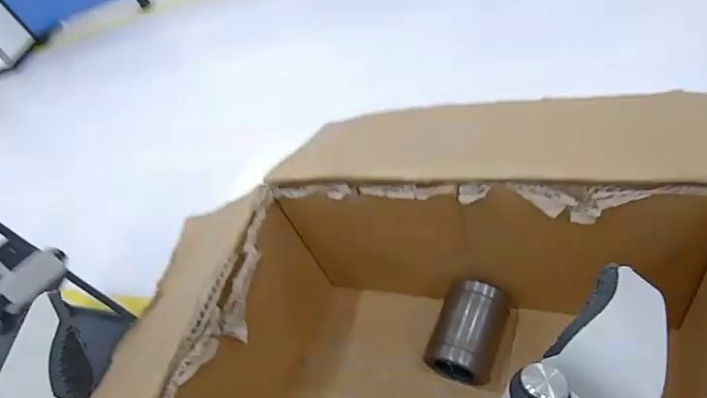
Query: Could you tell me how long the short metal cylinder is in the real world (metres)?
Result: About 0.084 metres.
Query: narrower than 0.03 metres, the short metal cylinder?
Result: Nope.
